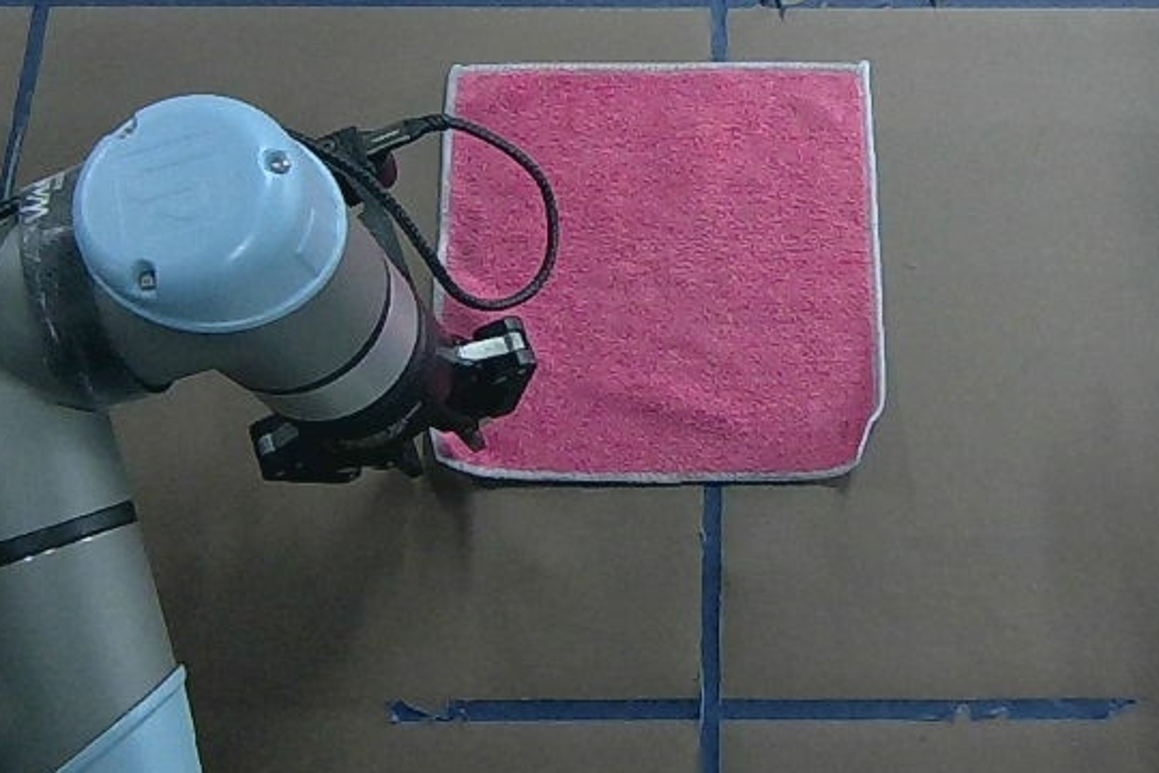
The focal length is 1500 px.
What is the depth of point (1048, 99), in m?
0.88
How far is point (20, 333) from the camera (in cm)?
49.2
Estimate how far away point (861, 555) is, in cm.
78.5
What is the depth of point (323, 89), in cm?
87.8
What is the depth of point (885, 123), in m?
0.87
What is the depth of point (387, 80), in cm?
88.2
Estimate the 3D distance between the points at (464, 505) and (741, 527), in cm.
14.7
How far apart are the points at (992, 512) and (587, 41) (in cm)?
35.4
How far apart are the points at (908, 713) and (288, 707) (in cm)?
31.3
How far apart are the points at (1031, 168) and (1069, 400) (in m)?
0.13
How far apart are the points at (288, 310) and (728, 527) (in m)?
0.34
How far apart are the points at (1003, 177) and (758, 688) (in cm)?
31.0
